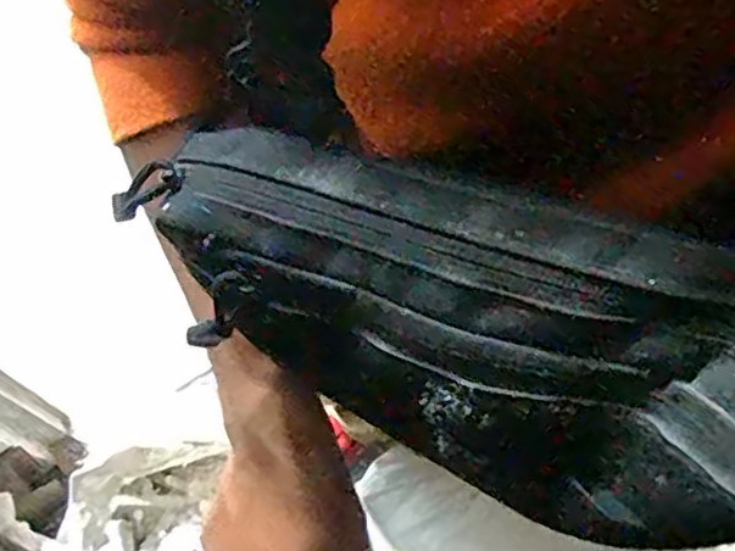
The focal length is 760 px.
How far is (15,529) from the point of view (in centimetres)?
84.7

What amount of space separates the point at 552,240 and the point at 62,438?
3.665 ft

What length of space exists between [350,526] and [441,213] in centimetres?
20.8

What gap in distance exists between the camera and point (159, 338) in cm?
158.2

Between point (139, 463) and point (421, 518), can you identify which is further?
point (421, 518)

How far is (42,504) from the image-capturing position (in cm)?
102.0

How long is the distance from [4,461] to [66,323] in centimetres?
53.5

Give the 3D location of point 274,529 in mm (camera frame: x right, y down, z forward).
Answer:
(-44, 120, 358)

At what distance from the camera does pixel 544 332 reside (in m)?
0.22

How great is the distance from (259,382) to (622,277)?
0.19 metres

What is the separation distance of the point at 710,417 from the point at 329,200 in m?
0.12

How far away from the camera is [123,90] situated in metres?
0.34

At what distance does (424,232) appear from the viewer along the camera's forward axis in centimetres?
22.7

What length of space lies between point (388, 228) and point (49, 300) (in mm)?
1399

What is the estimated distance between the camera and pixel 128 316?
5.075 feet

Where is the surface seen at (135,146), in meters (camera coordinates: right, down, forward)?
(-0.106, -0.059, 0.344)

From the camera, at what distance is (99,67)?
341mm

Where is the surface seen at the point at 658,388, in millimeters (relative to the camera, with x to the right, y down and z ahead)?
(82, 32, 222)

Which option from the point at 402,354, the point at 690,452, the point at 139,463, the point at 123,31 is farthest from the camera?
the point at 139,463

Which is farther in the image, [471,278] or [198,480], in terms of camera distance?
[198,480]

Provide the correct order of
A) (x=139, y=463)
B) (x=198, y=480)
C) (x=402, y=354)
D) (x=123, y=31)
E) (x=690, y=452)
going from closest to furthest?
1. (x=690, y=452)
2. (x=402, y=354)
3. (x=123, y=31)
4. (x=139, y=463)
5. (x=198, y=480)

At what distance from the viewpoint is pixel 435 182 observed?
0.742 feet
